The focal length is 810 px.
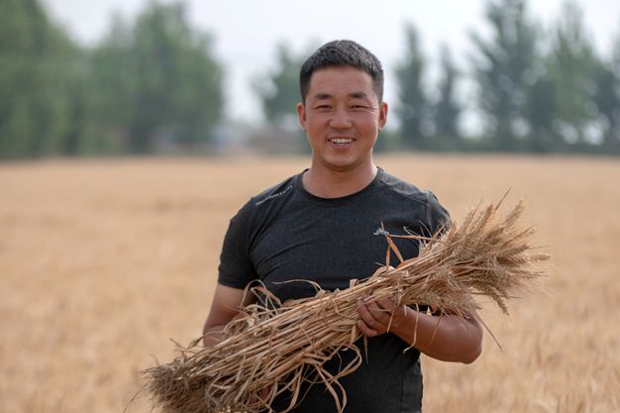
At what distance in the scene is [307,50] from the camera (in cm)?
6849

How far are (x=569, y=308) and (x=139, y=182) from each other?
21371 mm

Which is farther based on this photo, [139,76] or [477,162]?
[139,76]

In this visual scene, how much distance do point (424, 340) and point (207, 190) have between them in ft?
67.6

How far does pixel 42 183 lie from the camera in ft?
85.1

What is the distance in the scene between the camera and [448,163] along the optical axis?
28.7m

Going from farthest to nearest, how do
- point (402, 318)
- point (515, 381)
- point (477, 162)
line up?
point (477, 162), point (515, 381), point (402, 318)

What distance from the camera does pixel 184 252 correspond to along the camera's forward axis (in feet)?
37.1

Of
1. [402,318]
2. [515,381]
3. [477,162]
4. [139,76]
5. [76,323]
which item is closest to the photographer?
[402,318]

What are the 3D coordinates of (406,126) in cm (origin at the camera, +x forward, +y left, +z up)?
(5672, -677, 562)

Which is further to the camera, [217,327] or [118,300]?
[118,300]

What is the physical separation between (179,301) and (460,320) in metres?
5.64

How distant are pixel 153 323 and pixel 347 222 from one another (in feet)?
15.6

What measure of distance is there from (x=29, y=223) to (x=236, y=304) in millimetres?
13676

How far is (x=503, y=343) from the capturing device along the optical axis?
5.48 meters

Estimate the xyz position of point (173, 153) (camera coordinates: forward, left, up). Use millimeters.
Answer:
(71500, 11914, 4676)

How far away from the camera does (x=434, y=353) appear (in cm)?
234

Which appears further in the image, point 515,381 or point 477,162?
point 477,162

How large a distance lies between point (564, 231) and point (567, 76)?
42.3 meters

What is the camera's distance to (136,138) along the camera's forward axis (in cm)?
6923

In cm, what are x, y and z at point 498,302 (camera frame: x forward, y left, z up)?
(250, -59, -30)

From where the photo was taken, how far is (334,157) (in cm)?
243

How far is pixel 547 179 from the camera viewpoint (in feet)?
66.0
